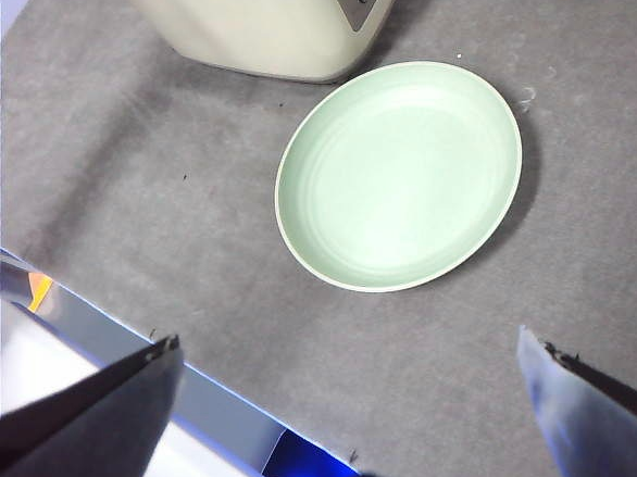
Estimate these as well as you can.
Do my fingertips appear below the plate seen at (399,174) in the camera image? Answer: yes
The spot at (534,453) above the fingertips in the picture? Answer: no
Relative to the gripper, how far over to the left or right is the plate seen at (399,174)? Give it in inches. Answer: right: 1.4 inches
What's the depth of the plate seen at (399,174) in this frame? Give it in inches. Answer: 15.5 inches
